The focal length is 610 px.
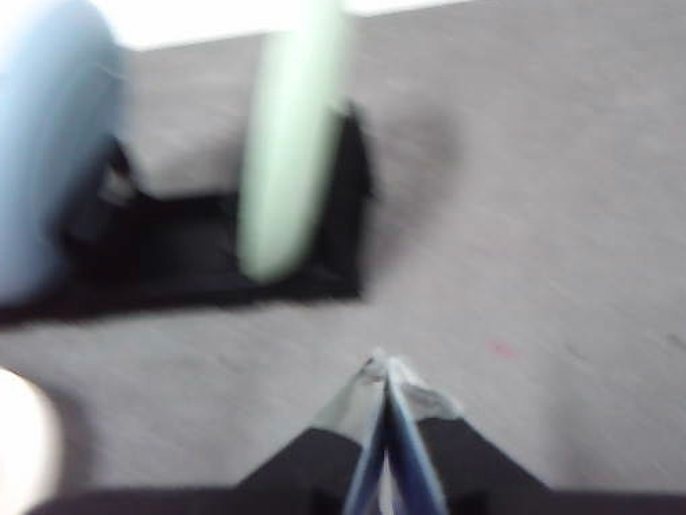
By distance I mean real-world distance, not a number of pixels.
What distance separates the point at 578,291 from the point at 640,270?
0.131 feet

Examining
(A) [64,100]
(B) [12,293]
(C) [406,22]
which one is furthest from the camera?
(C) [406,22]

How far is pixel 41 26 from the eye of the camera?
0.328 meters

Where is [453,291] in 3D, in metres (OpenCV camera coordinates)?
(0.068, 0.021, 0.371)

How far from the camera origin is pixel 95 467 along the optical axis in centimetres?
33.5

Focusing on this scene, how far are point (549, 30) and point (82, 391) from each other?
53.2 cm

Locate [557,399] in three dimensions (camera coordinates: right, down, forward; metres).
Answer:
(0.108, 0.072, 0.302)

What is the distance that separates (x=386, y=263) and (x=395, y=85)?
0.826ft

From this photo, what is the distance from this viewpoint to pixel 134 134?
62.1 centimetres

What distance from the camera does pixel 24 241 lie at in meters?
0.353

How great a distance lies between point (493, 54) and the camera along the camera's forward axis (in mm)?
593

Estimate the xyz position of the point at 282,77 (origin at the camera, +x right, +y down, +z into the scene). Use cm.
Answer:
(-2.7, -8.1, 27.5)

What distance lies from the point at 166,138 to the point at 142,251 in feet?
0.585

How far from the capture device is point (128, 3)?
0.764 meters

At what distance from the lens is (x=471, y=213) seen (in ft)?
1.386

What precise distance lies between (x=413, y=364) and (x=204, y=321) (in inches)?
5.67

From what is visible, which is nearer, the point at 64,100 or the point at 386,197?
the point at 64,100

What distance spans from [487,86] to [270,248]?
32.3cm

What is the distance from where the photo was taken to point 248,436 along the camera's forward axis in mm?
328

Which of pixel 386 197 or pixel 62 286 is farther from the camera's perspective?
pixel 386 197

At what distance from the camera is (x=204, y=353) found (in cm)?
37.9

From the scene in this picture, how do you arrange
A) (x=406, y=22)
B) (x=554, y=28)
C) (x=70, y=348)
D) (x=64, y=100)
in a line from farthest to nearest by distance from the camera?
(x=406, y=22)
(x=554, y=28)
(x=70, y=348)
(x=64, y=100)

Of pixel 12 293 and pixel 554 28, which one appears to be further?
pixel 554 28
